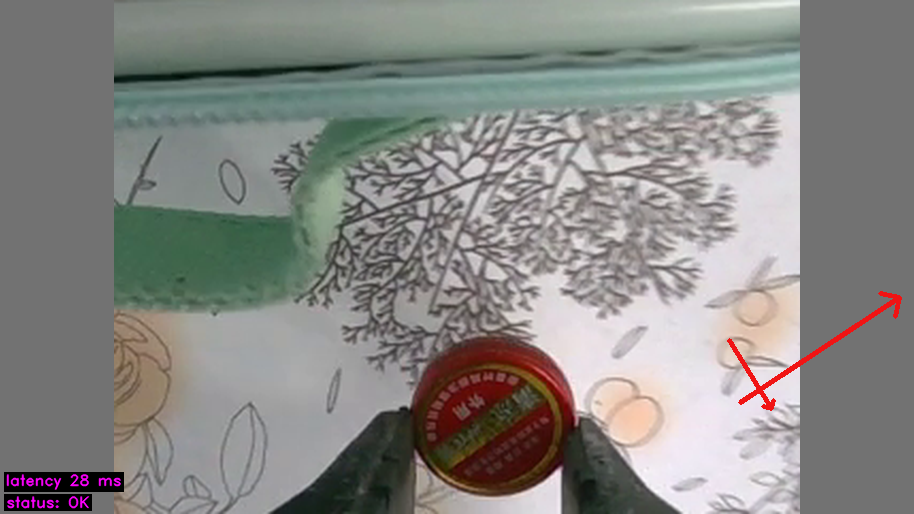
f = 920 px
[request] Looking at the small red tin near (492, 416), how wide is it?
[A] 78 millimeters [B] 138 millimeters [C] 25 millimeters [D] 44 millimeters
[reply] C
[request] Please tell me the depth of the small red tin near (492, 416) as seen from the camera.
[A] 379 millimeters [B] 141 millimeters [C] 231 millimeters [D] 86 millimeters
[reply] B
